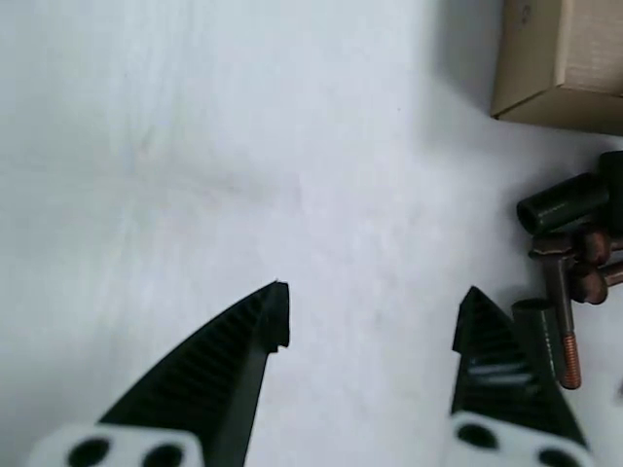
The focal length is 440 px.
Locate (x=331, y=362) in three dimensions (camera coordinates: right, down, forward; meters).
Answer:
(0.013, 0.065, 0.212)

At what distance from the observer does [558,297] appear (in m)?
0.20

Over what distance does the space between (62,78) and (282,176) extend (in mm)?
107

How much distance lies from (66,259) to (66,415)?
0.244ft

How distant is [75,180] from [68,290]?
0.05 m

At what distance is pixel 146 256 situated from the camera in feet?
0.67

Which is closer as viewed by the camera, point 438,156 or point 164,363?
point 164,363

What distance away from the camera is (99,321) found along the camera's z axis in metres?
0.21

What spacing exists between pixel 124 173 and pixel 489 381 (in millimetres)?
174

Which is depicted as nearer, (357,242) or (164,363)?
(164,363)

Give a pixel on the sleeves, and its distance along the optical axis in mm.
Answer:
(565,199), 195 mm

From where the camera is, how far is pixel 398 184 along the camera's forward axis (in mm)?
207

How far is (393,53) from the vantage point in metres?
0.20

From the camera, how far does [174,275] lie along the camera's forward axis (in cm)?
20.6

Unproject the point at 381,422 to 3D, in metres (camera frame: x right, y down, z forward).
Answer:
(0.037, 0.095, 0.215)

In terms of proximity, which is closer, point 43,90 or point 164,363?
point 164,363

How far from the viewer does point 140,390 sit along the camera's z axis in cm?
8.8

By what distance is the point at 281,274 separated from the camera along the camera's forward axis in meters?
0.21
